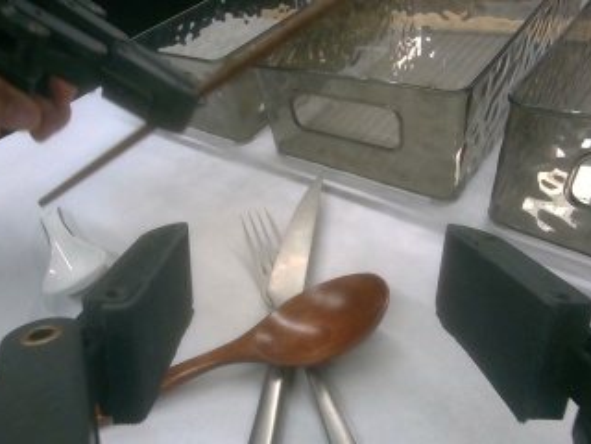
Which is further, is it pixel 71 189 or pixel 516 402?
pixel 71 189

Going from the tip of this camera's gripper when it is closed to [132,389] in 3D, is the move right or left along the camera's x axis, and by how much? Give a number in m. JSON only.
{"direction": "left", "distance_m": 0.033}

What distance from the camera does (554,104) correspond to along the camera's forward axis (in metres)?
0.255

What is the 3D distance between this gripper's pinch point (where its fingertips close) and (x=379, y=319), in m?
0.085

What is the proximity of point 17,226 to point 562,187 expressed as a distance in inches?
15.15

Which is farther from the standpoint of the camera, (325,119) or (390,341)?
(325,119)

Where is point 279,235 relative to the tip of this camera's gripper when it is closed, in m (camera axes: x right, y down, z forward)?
(-0.015, 0.002, 0.151)

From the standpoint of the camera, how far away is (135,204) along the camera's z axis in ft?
1.049

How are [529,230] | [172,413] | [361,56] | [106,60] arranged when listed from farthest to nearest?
1. [361,56]
2. [529,230]
3. [172,413]
4. [106,60]

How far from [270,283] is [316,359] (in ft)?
0.199

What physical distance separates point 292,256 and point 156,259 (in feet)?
0.513

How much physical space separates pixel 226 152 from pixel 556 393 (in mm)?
315

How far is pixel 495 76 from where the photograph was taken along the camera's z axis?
228 millimetres

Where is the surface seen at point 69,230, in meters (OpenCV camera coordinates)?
(-0.173, 0.006, 0.299)

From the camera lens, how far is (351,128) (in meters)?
0.333

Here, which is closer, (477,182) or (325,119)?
(477,182)

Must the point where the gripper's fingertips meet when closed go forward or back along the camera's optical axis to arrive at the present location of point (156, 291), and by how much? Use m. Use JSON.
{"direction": "back", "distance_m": 0.037}

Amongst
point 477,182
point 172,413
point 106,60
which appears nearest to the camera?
point 106,60

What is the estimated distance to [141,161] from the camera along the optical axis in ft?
1.199

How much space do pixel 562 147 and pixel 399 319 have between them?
0.351ft

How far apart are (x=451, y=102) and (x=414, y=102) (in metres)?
0.019

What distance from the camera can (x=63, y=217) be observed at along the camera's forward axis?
32.6 cm

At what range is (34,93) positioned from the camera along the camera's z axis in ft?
0.546

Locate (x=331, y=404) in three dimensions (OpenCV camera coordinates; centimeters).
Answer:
(1.6, 7.9, 17.6)

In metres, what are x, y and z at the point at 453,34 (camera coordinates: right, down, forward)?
(0.166, -0.198, 0.429)

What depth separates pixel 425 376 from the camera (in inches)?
7.17

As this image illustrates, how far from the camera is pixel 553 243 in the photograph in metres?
0.217
